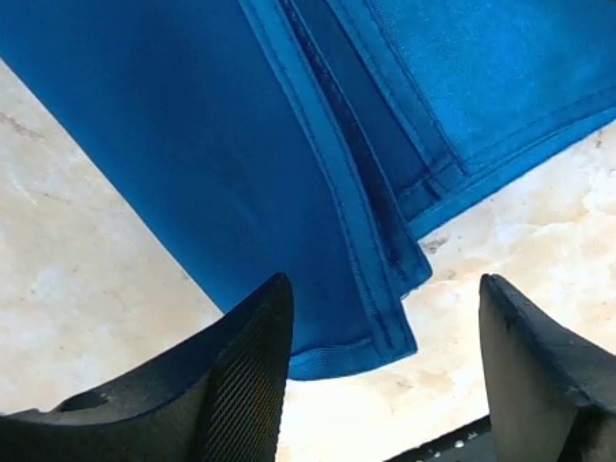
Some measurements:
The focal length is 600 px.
Along where the gripper points, the separation between its tips and the cloth at [289, 47] is 0.038 metres.
Taken left-right from the claw, the cloth at [289, 47] is located 0.023 metres to the left.
